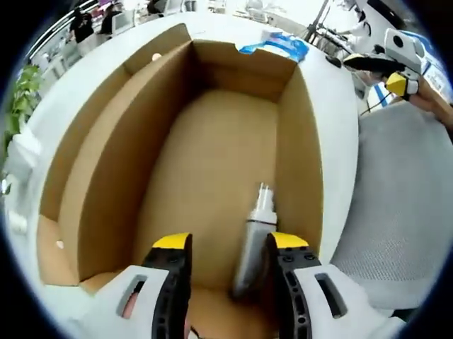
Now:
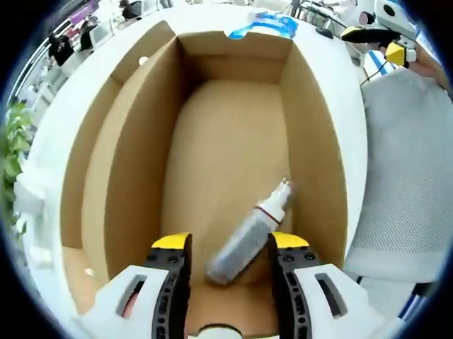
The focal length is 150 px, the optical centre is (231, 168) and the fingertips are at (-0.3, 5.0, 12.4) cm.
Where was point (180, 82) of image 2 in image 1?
[186, 84]
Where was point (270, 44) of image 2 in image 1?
[275, 63]
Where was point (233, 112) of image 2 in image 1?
[230, 122]
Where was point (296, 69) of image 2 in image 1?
[296, 90]
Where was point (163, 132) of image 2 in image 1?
[160, 128]
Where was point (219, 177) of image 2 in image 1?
[205, 180]
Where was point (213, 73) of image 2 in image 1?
[219, 82]
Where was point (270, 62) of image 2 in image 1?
[273, 80]
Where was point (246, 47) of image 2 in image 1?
[253, 63]
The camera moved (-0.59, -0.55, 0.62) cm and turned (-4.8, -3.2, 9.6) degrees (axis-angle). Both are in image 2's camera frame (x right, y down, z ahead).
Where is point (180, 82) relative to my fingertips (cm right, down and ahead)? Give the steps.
Match in image 1: (186, 84)
Lens distortion: too large to triangulate
Depth by eye ≈ 17.5 cm
Right of the camera ≈ -7.1 cm
Down from the camera ≈ -12.0 cm
Offset = (right, down, depth) - fingertips = (-7.1, -12.0, 17.5) - (-0.3, 5.0, 12.4) = (-6.8, -17.0, 5.1) cm
Is that point where the fingertips would close? no
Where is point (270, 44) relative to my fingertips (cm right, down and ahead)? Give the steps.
Match in image 1: (275, 63)
Lens distortion: too large to triangulate
Depth by eye ≈ 13.7 cm
Right of the camera ≈ 4.9 cm
Down from the camera ≈ -15.8 cm
Offset = (right, down, depth) - fingertips = (4.9, -15.8, 13.7) - (-0.3, 5.0, 12.4) = (5.2, -20.8, 1.3) cm
Is that point where the fingertips would close? no
